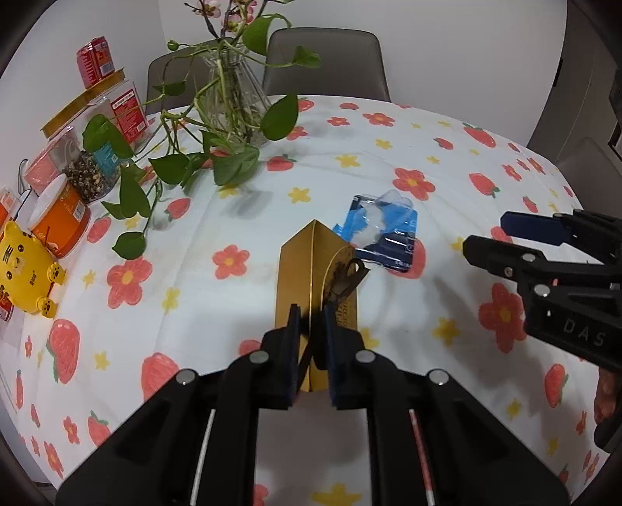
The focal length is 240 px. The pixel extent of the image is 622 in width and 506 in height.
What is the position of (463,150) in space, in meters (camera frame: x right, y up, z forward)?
(0.250, 0.169, 0.311)

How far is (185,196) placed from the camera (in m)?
0.251

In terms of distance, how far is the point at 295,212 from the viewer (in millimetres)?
232

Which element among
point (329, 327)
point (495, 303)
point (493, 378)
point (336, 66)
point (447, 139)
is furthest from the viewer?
point (336, 66)

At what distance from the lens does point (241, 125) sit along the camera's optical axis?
0.252m

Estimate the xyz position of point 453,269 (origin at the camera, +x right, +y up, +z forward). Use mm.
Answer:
(131, -16, 194)

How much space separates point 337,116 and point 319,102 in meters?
0.075

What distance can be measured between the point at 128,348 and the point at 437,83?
1.136 m

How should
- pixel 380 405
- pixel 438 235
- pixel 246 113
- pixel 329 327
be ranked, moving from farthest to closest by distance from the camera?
pixel 246 113
pixel 438 235
pixel 329 327
pixel 380 405

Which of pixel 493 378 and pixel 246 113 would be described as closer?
pixel 493 378

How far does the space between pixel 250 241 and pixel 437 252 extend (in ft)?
0.576

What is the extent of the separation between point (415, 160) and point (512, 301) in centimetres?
21.5

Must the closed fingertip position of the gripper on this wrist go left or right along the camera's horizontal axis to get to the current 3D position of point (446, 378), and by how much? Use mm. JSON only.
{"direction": "right", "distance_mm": 45}

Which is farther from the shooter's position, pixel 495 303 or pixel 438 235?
pixel 438 235

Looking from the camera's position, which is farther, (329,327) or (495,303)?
(495,303)

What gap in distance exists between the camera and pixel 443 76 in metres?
0.643

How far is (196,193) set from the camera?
9.97 inches

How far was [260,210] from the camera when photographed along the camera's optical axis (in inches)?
9.21

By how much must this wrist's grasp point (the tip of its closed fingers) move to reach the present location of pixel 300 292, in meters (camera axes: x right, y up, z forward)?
(-0.006, 0.012, 0.004)

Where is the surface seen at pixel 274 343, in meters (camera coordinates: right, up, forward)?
(-0.015, -0.036, 0.091)

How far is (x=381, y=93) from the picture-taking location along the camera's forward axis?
0.683m

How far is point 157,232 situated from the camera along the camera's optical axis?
0.223 meters

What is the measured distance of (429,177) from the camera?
265 millimetres

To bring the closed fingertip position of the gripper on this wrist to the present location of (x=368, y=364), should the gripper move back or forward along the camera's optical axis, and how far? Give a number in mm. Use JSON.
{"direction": "back", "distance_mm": 56}

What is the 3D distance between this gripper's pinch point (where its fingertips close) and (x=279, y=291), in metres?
0.031

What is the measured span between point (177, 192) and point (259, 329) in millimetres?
202

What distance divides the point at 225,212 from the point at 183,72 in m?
0.804
